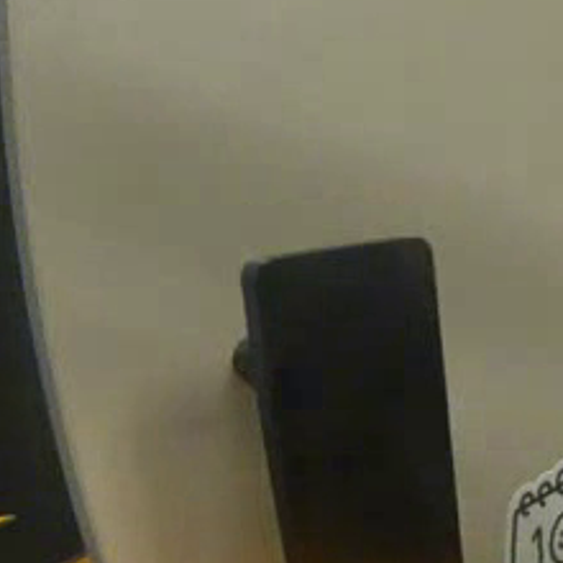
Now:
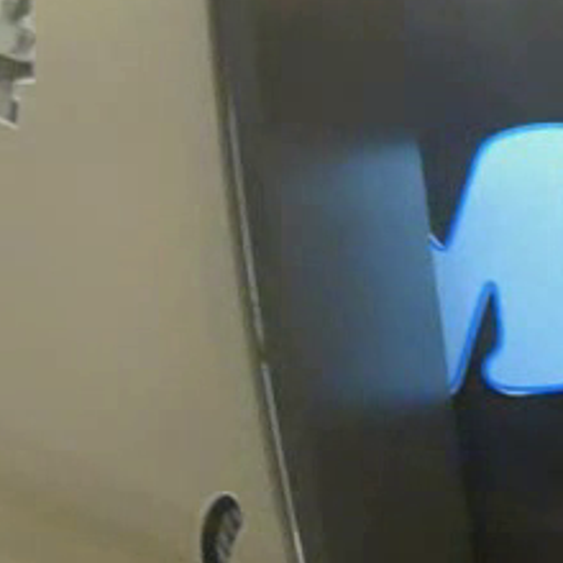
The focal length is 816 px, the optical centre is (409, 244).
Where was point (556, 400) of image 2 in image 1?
out of view
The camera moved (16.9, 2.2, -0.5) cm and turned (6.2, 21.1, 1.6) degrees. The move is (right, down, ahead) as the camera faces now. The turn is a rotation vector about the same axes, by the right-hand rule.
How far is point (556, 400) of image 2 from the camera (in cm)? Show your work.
Same point in image 1: out of view, so can't triangulate
Estimated depth: about 81.9 cm
